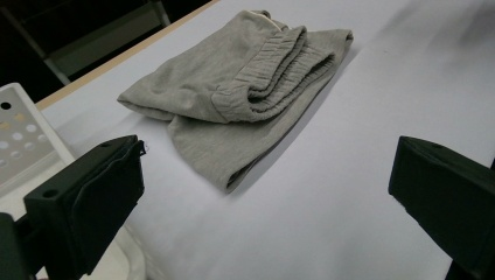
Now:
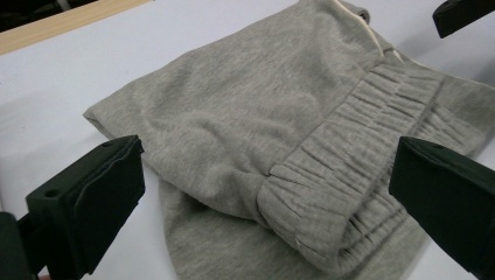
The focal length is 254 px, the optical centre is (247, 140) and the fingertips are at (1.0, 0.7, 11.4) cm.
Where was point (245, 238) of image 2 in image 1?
[216, 132]
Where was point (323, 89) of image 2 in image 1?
[245, 53]
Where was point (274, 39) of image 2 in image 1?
[219, 41]
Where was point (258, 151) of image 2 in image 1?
[211, 84]
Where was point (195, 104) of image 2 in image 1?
[178, 83]
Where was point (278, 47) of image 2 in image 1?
[222, 45]
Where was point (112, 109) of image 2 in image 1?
[132, 90]
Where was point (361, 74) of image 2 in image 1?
[265, 40]
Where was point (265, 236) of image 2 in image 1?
[226, 128]
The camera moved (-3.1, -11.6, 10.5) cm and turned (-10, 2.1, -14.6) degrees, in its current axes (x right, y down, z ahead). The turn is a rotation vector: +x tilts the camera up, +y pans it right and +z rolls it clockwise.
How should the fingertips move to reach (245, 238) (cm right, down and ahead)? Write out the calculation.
Match in image 1: (216, 132)
Lens distortion: small
Without the rotation = (216, 132) rotated by (10, -2.1, 14.6) degrees = (215, 78)
Parallax in y = 78 - 238 = -160 px
Pixels from centre = 78 - 140 = -62 px
Depth = (focal length · move down - pixels from centre · move ahead) / parallax = (254 · (-11.6) - (-62) · 10.5) / (-160) = (-2946.4 - (-651)) / (-160) = -2295.4 / (-160) = 14.3 cm
Right of the camera = (x - centre x) · depth / focal length = (245 - 247) · 14.3 / 254 = -0.1 cm
Down from the camera = (y - centre y) · depth / focal length = (238 - 140) · 14.3 / 254 = 5.5 cm
From the fingertips = (right, down, depth) - fingertips = (-0.1, 5.5, 14.3) - (1.0, 0.7, 11.4) = (-1.1, 4.8, 2.9) cm
Is that point where the fingertips would close? no
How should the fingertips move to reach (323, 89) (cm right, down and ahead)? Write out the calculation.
Match in image 1: (245, 53)
Lens distortion: small
Without the rotation = (245, 53) rotated by (10, -2.1, 14.6) degrees = (265, 2)
Parallax in y = 2 - 89 = -87 px
Pixels from centre = 2 - 140 = -138 px
Depth = (focal length · move down - pixels from centre · move ahead) / parallax = (254 · (-11.6) - (-138) · 10.5) / (-87) = (-2946.4 - (-1449)) / (-87) = -1497.4 / (-87) = 17.2 cm
Right of the camera = (x - centre x) · depth / focal length = (323 - 247) · 17.2 / 254 = 5.1 cm
Down from the camera = (y - centre y) · depth / focal length = (89 - 140) · 17.2 / 254 = -3.5 cm
From the fingertips = (right, down, depth) - fingertips = (5.1, -3.5, 17.2) - (1.0, 0.7, 11.4) = (4.1, -4.2, 5.8) cm
Is that point where the fingertips would close? no
